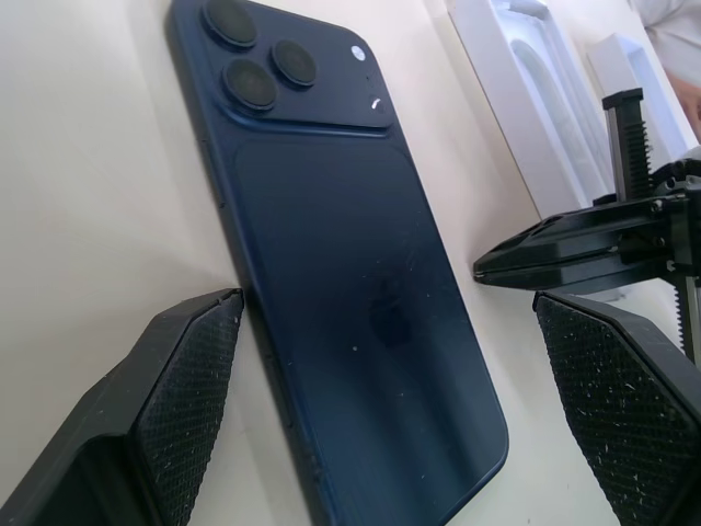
The camera sees the spot at pixel [80, 66] at a depth of 3.8 inches.
In camera coordinates, the spot at pixel [284, 76] has a depth of 4.8 inches.
The distance between the camera and the spot at pixel [320, 471] comes out to 3.7 inches.
In the real scene, the spot at pixel [320, 471] and the spot at pixel [297, 20] are separated by 5.1 inches, point to point.
